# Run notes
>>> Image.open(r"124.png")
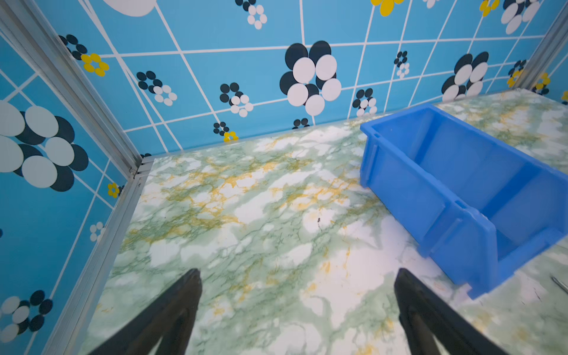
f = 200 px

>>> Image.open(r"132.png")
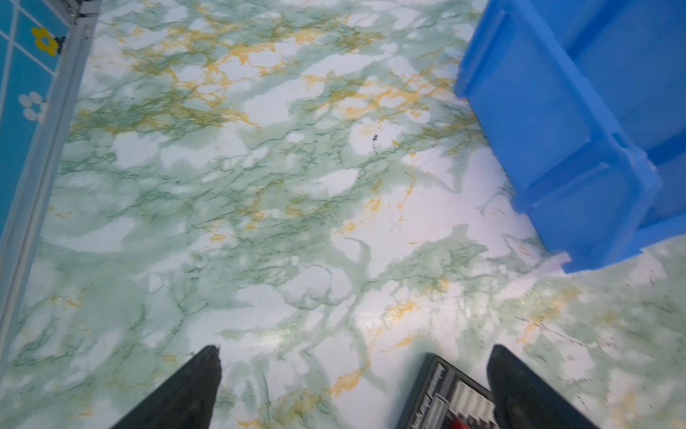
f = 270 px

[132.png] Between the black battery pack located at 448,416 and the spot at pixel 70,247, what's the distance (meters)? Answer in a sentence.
The distance is about 0.350 meters.
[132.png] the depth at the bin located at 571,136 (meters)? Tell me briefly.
Approximately 0.193 meters.
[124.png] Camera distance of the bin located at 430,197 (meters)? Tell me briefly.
Around 0.250 meters.
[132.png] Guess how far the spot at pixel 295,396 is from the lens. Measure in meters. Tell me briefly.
Looks like 0.223 meters.
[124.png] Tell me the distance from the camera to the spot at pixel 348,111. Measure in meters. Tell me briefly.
0.570 meters or so.
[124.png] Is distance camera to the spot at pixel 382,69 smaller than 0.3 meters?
no
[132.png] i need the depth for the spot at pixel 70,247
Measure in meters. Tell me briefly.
About 0.259 meters.
